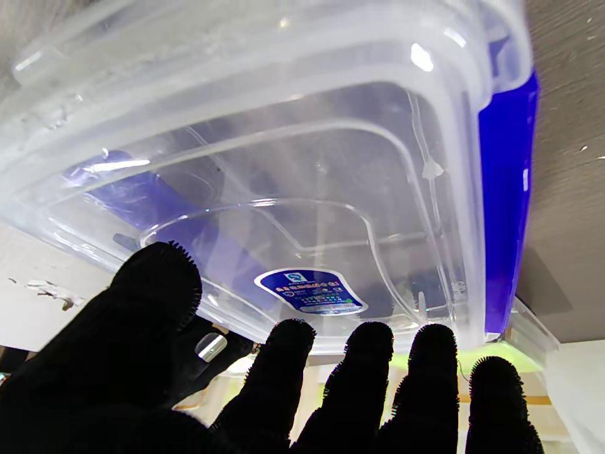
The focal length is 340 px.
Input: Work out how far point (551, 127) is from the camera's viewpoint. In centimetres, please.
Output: Roughly 14.6 cm.
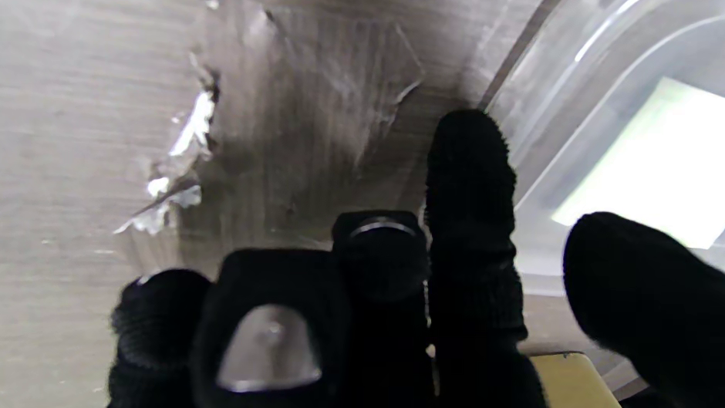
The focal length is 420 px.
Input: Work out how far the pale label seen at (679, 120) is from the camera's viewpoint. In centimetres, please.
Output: Roughly 12.1 cm.
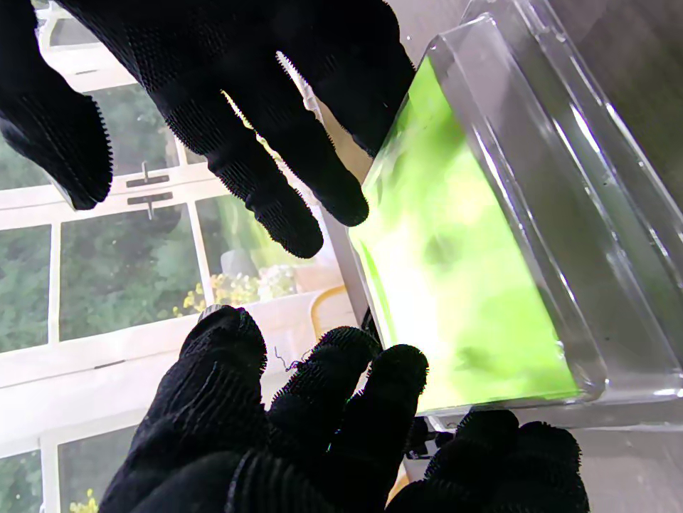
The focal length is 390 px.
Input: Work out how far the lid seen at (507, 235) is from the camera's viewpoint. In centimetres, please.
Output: Roughly 10.7 cm.
